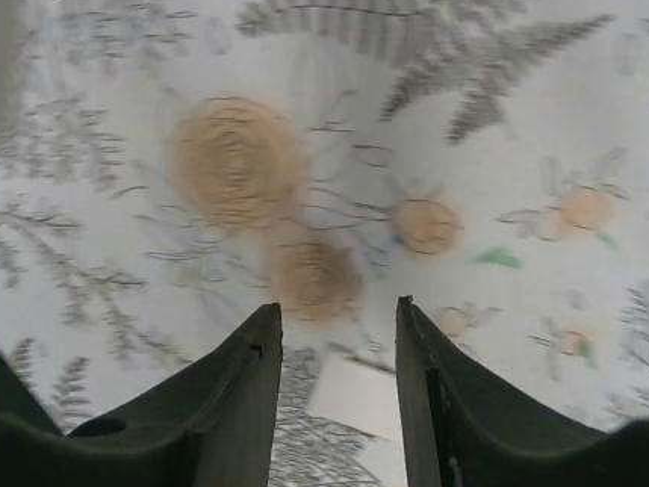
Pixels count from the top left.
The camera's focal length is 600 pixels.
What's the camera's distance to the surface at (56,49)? around 168 mm
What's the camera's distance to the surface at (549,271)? around 169 mm
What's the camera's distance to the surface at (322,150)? around 166 mm
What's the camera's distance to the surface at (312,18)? around 154 mm
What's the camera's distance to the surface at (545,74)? around 150 mm
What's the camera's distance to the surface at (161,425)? around 76 mm
